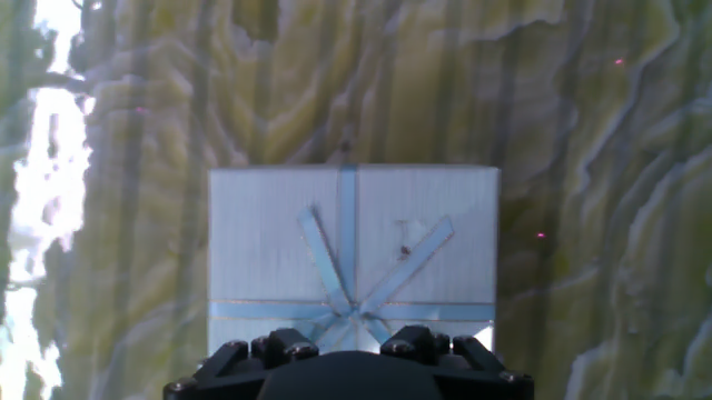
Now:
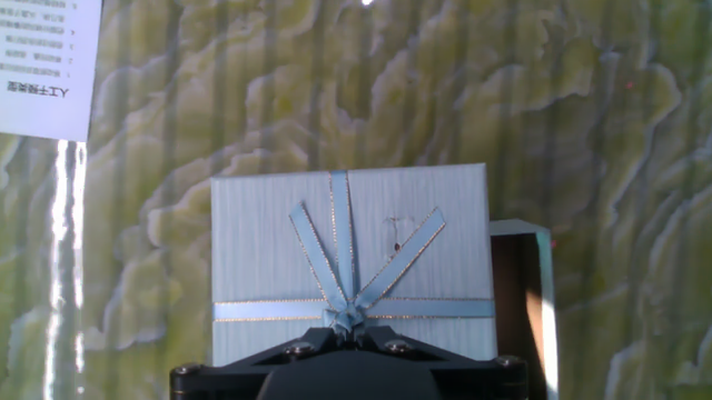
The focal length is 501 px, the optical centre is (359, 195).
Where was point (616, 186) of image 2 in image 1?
[590, 142]
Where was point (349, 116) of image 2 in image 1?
[249, 36]
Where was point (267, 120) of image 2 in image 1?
[142, 38]
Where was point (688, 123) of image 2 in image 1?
[685, 65]
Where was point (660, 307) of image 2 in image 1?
[638, 298]
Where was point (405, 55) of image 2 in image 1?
out of view
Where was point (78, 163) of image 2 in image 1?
out of view
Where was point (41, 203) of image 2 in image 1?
out of view
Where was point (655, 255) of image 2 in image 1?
[636, 232]
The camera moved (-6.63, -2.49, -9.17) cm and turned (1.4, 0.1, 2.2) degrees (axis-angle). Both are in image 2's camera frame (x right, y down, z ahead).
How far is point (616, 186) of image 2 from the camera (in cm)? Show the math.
Match in image 1: (590, 142)
Lens distortion: small
With the camera's turn undone = (590, 142) rotated by (-1.4, -0.1, -2.2) degrees = (586, 146)
Disparity in y = 146 - 186 = -40 px
Pixels from centre = 146 - 195 = -49 px
Depth = (focal length * move down - pixels from centre * move ahead) / disparity = (501 * (-2.49) - (-49) * (-9.17)) / (-40) = (-1247.49 - 449.33) / (-40) = -1696.82 / (-40) = 42.4 cm
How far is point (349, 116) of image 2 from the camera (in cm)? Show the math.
Match in image 1: (249, 36)
Lens distortion: small
With the camera's turn undone = (249, 36) rotated by (-1.4, -0.1, -2.2) degrees = (243, 54)
Disparity in x = 243 - 349 = -106 px
Pixels from centre = 243 - 359 = -116 px
Depth = (focal length * move right - pixels from centre * move ahead) / disparity = (501 * (-6.63) - (-116) * (-9.17)) / (-106) = (-3321.63 - 1063.72) / (-106) = -4385.35 / (-106) = 41.4 cm
